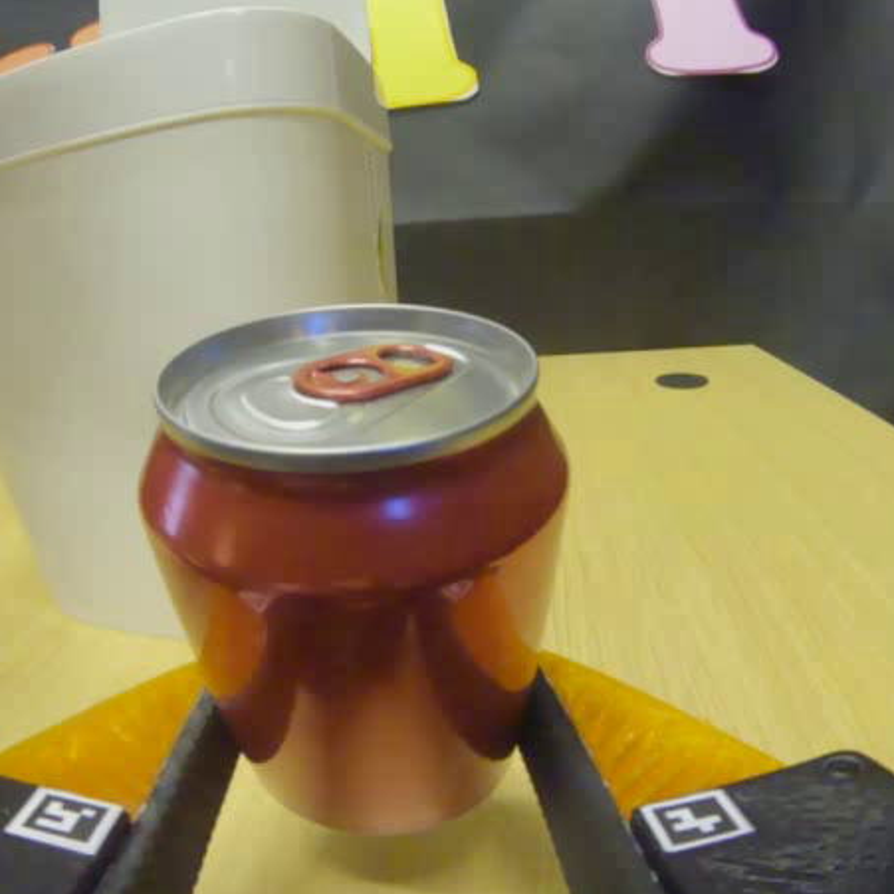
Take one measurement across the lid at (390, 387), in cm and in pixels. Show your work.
Real size ≈ 5.3 cm
Endpoints: (159, 387), (534, 387)
Size in pixels = 534 - 159 = 375 px
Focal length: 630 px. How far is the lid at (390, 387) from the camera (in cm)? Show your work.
Depth = focal length · real size / size in pixels = 630 · 5.3 / 375 = 8.9 cm
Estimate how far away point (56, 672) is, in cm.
24.4
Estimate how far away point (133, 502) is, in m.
0.255
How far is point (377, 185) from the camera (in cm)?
30.4
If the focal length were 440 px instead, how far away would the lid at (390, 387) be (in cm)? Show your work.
Depth = focal length · real size / size in pixels = 440 · 5.3 / 375 = 6.2 cm
